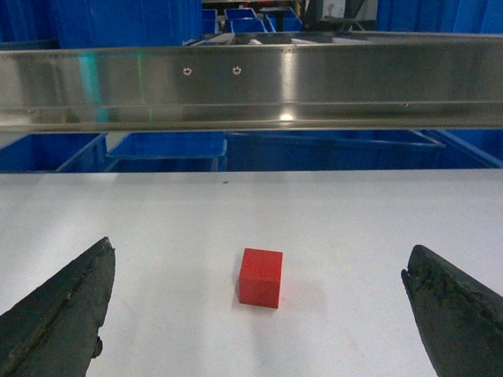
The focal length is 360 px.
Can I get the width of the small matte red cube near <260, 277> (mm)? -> 36 millimetres.
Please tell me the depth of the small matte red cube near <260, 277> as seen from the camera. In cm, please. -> 30.1 centimetres.
